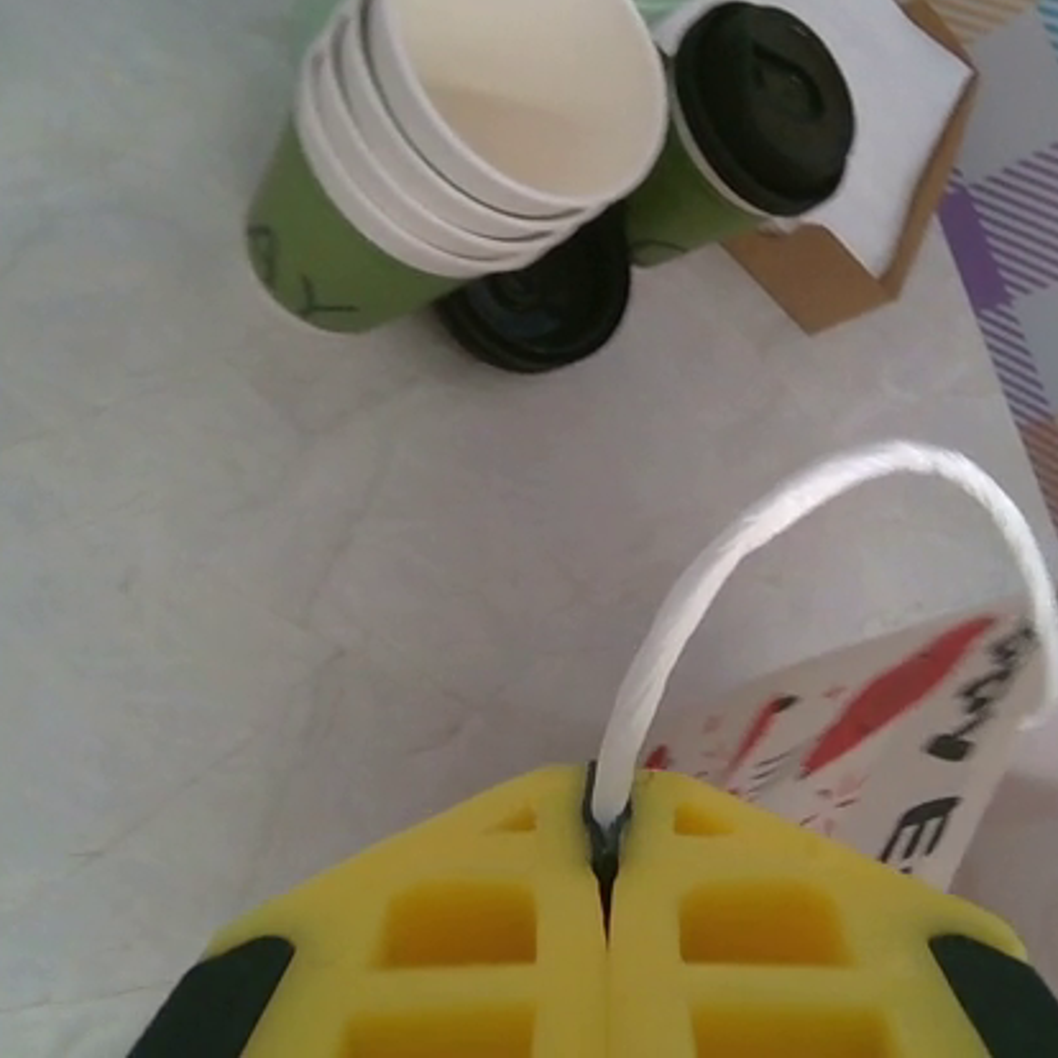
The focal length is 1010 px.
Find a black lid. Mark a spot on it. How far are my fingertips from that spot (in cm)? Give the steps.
Where the fingertips would meet: at (610, 827), depth ~ 9.3 cm
Black lid: at (765, 106), depth ~ 37.4 cm
Ahead = object depth - fingertip depth = 37.4 - 9.3 = 28.1 cm
Right of the fingertips ~ 6.0 cm
Down from the fingertips ~ -16.3 cm
Straight-line distance = sqrt(ahead**2 + right**2 + down**2) = sqrt(28.1**2 + 6.0**2 + (-16.3)**2) = 33.0 cm
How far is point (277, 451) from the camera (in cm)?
36.1
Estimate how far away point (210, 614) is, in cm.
33.5
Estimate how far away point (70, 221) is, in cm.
33.6
